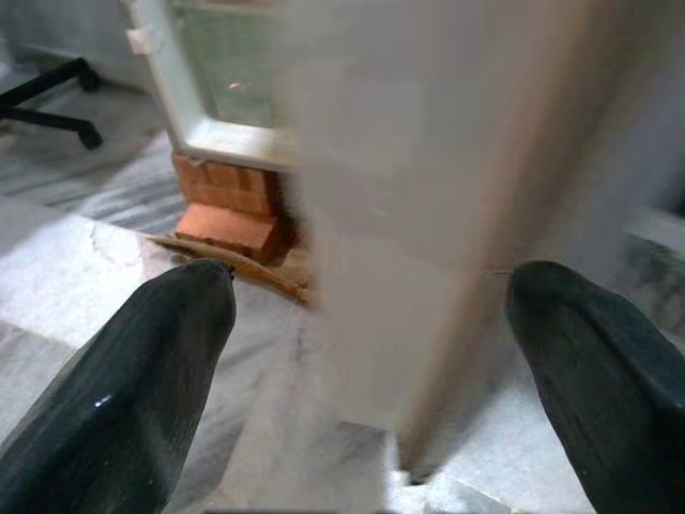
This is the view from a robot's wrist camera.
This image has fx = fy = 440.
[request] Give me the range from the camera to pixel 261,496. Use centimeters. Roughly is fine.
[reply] 66
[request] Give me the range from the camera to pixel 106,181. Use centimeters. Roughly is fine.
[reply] 104
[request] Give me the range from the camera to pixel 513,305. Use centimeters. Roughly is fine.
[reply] 10
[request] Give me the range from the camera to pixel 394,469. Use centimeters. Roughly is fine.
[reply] 67
